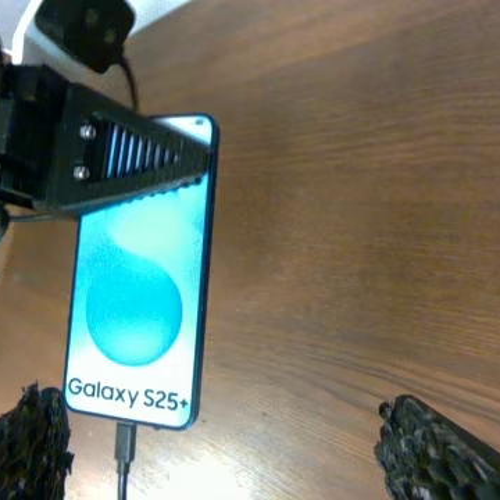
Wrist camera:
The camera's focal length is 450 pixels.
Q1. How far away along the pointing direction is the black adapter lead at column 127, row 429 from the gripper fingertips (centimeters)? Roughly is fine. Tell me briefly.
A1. Approximately 10 centimeters.

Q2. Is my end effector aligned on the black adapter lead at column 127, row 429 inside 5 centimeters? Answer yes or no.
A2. no

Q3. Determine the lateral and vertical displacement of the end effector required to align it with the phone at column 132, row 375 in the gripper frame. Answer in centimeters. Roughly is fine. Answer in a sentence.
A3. The gripper should go 5 centimeters to the left and 8 centimeters down.

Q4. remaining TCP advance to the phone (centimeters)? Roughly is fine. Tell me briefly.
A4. 11 centimeters from the fingertips.

